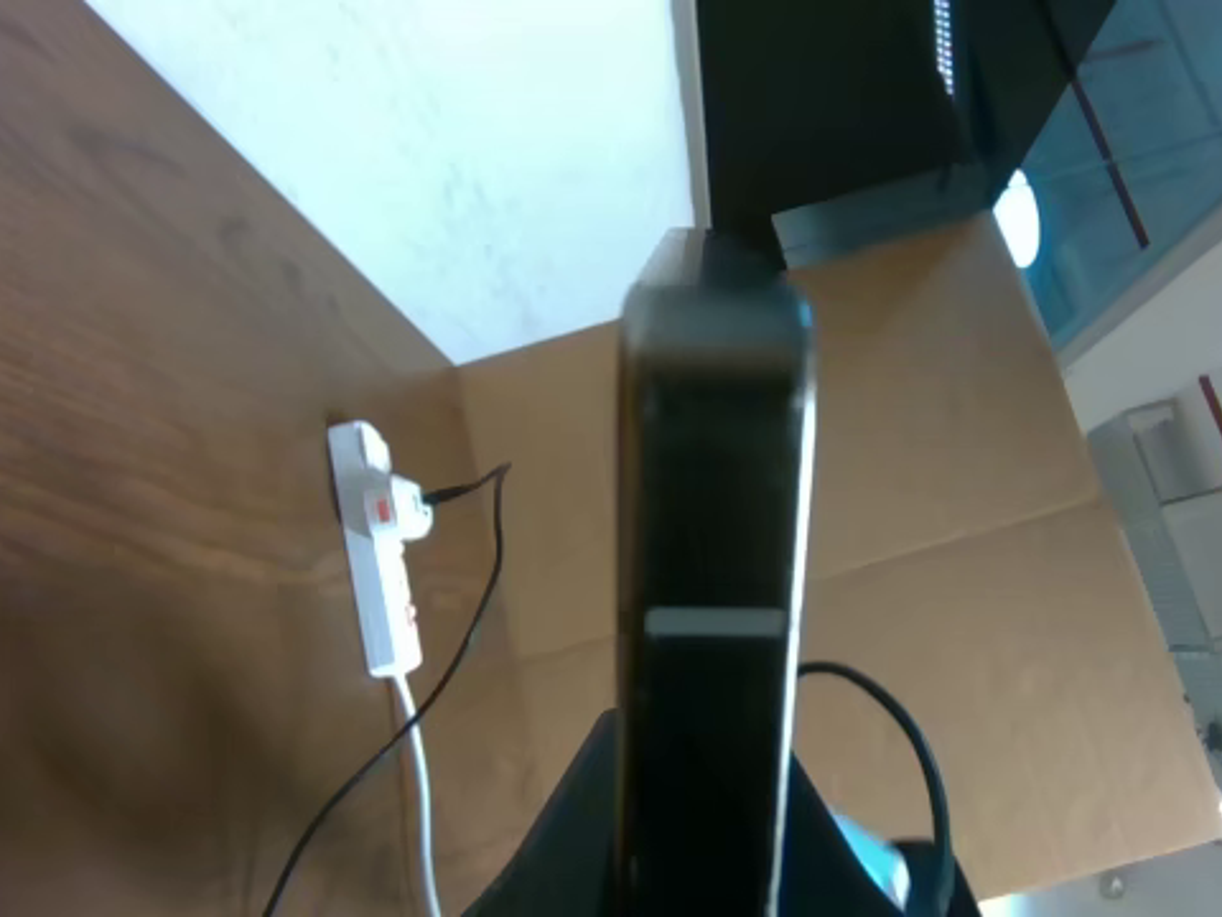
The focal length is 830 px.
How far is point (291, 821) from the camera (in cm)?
48.3
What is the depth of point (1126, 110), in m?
2.664
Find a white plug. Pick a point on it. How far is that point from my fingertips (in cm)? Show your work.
Where the fingertips would meet: pixel (683, 752), depth ~ 9.5 cm
White plug: pixel (388, 518), depth ~ 64.4 cm
Forward = object depth - fingertip depth = 64.4 - 9.5 = 54.9 cm
Right of the fingertips ~ -23.5 cm
Down from the fingertips ~ 1.2 cm
Straight-line distance = sqrt(forward**2 + right**2 + down**2) = sqrt(54.9**2 + (-23.5)**2 + 1.2**2) = 59.7 cm
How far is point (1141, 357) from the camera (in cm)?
246.5
